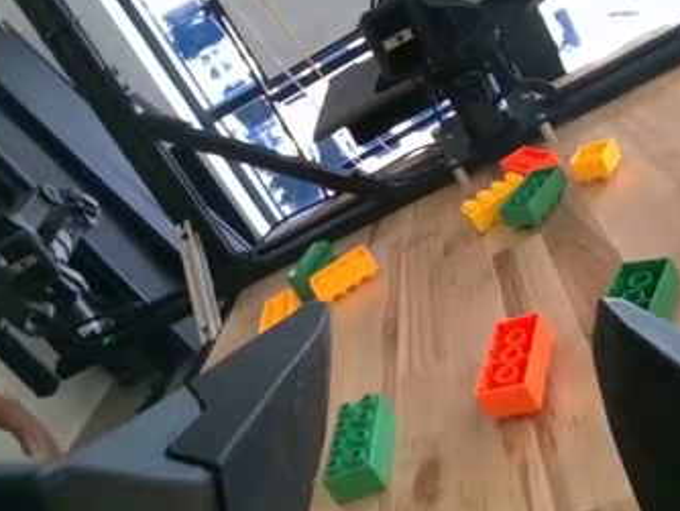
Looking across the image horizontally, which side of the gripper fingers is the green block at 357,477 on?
Left

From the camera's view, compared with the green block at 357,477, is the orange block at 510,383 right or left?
Right

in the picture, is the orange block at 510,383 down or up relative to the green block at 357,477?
Up

